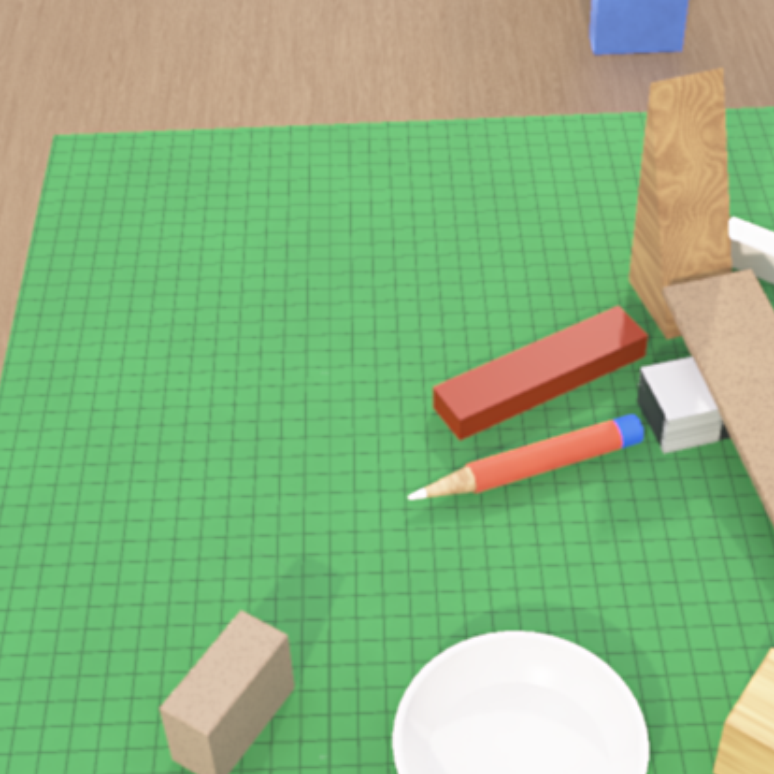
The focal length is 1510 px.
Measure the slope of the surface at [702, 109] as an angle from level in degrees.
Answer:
69 degrees
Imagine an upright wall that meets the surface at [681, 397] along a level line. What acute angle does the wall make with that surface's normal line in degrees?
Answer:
0 degrees
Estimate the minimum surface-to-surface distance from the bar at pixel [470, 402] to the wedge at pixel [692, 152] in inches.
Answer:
0.7 in
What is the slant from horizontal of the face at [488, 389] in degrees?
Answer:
0 degrees
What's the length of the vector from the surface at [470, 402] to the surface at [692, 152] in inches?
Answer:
6.9 in
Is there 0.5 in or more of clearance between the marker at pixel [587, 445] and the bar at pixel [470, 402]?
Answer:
yes
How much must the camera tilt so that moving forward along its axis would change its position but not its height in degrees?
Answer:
47 degrees
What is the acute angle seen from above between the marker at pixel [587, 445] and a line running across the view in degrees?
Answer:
20 degrees
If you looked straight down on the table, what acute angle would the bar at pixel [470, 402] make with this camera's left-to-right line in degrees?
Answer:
29 degrees
